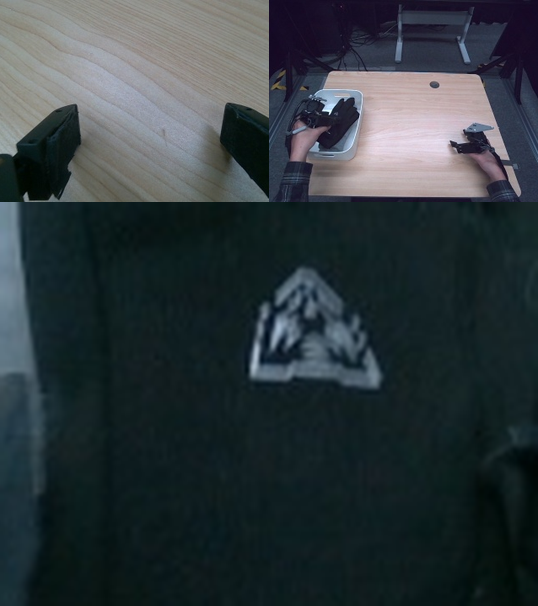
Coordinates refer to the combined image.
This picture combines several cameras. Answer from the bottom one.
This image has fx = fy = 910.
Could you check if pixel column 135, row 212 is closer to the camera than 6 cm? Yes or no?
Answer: no
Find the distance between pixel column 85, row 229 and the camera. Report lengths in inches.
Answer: about 4.7 in
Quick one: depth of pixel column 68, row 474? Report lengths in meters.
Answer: about 0.104 m
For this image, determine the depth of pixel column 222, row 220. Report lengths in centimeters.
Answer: about 12.4 cm
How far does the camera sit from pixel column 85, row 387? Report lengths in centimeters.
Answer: about 11.1 cm
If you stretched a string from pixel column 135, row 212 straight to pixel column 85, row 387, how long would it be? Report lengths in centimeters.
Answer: about 2.6 cm
